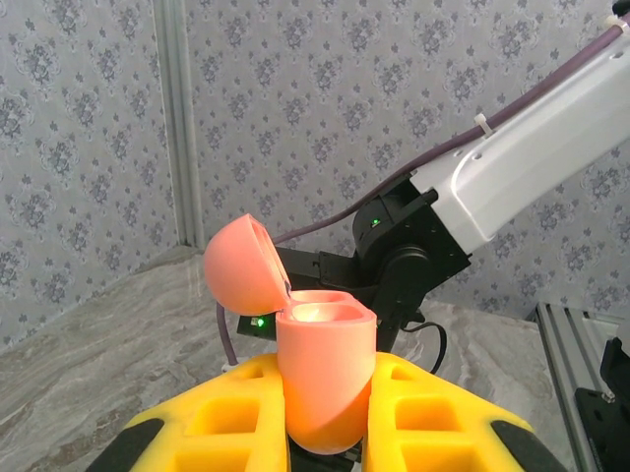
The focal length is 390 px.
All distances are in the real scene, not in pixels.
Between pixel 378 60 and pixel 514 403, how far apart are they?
548 millimetres

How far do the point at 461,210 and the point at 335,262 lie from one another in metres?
0.09

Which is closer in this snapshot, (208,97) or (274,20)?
(274,20)

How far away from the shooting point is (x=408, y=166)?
0.26 m

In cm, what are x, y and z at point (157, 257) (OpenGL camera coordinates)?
(-31.6, -4.3, -78.6)

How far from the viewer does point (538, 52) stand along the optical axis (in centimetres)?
56.3

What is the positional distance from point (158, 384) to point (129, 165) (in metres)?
0.41

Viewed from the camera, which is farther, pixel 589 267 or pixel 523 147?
pixel 589 267

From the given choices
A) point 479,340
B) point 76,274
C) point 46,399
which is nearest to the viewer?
point 46,399

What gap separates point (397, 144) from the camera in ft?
2.22

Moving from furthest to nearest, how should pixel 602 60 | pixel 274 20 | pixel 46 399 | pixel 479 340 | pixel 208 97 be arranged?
1. pixel 208 97
2. pixel 274 20
3. pixel 479 340
4. pixel 46 399
5. pixel 602 60

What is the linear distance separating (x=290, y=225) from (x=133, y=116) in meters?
0.36

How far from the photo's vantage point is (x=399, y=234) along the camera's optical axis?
0.783 ft

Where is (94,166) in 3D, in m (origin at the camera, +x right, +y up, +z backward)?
(-0.359, 0.114, -0.628)

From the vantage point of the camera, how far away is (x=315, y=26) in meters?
0.66

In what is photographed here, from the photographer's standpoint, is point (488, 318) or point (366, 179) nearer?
point (488, 318)

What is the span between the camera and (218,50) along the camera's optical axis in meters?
0.73

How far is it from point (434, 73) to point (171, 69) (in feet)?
1.59

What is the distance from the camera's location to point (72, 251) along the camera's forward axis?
2.027ft

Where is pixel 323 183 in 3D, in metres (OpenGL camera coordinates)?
(0.020, 0.103, -0.755)

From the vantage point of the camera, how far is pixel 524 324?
62.8 cm

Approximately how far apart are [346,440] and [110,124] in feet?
2.31

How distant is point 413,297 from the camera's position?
252 millimetres
